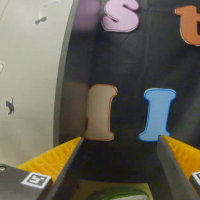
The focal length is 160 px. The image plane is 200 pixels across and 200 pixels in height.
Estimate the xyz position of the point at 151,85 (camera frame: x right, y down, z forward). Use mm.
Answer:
(237, -75, 686)

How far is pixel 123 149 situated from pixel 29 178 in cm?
74.3

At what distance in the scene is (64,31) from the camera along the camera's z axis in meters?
0.353

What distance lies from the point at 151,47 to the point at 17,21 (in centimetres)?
57.9

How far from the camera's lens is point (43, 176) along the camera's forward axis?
0.282 ft

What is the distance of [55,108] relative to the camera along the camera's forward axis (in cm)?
37.9

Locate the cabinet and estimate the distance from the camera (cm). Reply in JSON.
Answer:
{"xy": [21, 65], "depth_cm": 37.9}

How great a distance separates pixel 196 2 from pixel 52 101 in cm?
94.7

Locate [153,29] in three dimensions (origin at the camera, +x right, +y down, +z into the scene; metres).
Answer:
(0.256, -0.379, 0.642)

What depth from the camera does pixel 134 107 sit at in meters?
0.712

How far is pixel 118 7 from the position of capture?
63.6 cm

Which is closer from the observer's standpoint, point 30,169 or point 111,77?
point 30,169

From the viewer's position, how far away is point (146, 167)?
78.2 centimetres

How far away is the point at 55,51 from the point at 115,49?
0.386 m

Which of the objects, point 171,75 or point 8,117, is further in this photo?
point 171,75

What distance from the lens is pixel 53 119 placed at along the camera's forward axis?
1.259 ft

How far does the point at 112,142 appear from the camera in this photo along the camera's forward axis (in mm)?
760
